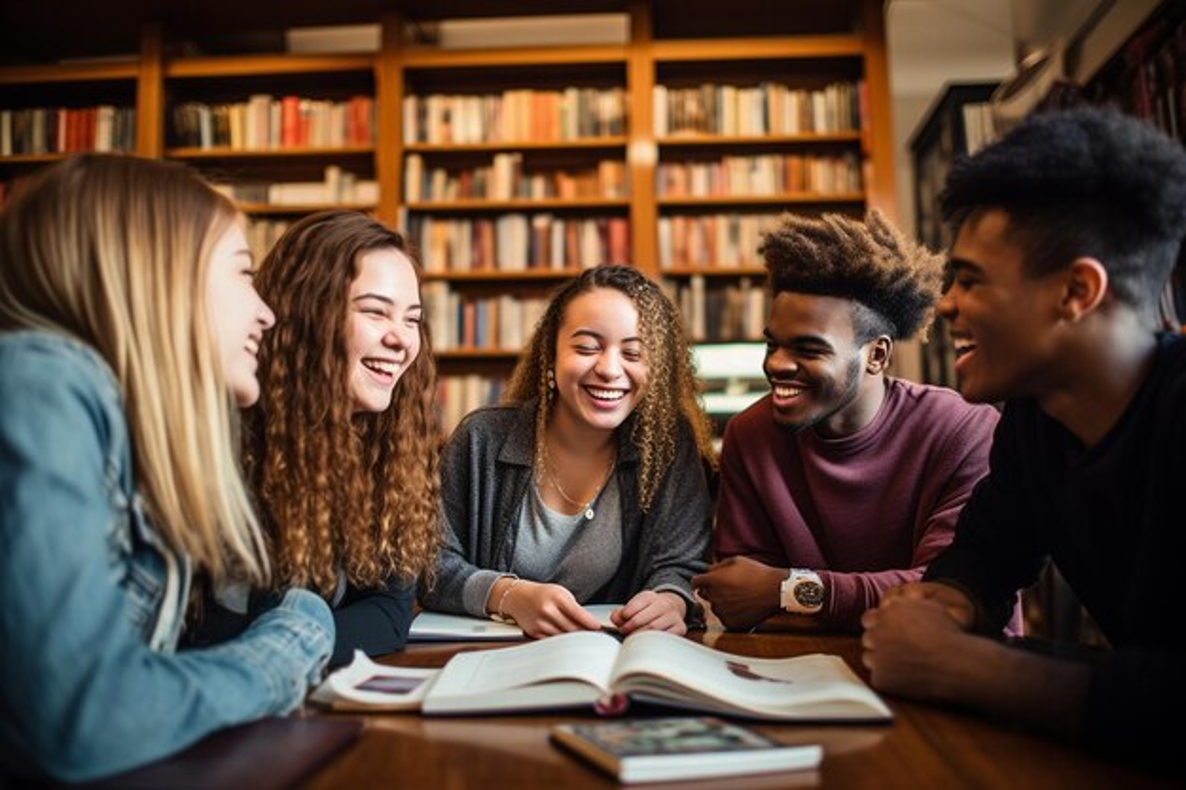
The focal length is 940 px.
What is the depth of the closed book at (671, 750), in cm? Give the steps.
Opposite edges: (569, 754), (818, 745)
True size ~ 20.0 cm
Size in pixels = sqrt((818 - 569)**2 + (754 - 745)**2) = 249 px
Distance from the camera = focal length * true size / size in pixels = 940 * 20.0 / 249 = 75.5 cm
